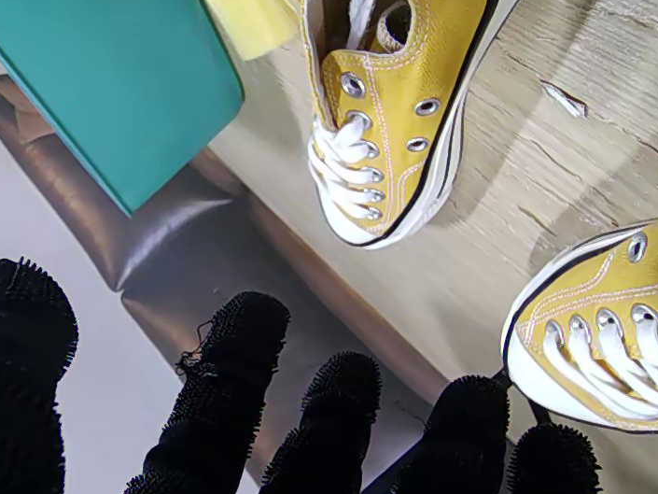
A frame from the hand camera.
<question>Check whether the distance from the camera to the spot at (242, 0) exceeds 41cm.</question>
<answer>Nope.</answer>
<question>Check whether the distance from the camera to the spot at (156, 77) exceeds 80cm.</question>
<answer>Nope.</answer>
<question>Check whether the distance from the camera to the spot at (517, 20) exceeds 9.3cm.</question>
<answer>Yep.</answer>
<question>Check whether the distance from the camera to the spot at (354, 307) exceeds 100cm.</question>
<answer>Nope.</answer>
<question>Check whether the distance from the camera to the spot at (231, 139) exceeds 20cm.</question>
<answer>Yep.</answer>
